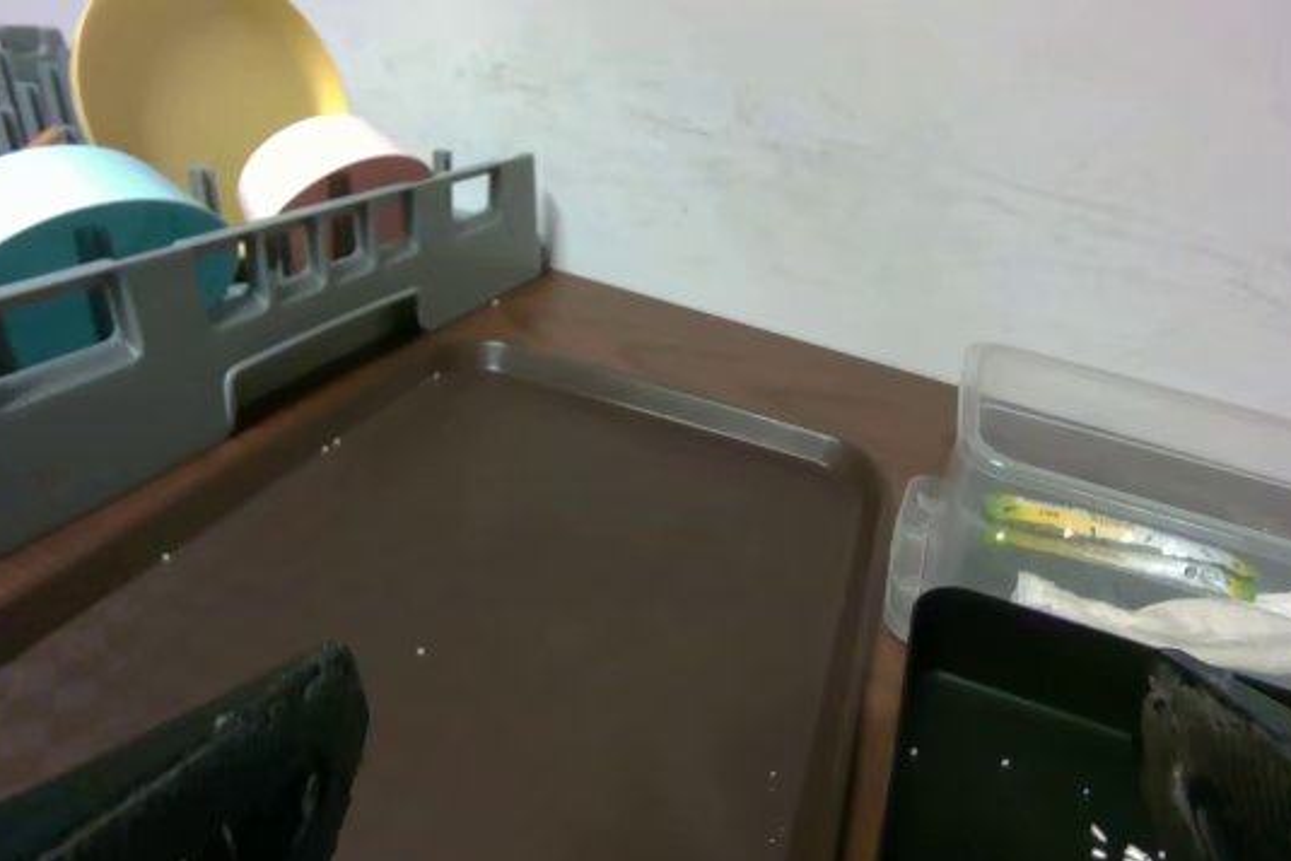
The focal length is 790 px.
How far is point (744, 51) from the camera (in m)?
0.550
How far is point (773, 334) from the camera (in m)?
0.633
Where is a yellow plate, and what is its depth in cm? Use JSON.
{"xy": [201, 73], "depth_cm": 48.6}
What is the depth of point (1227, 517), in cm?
42.2
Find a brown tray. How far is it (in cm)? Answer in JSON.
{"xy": [570, 541], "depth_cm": 37.3}
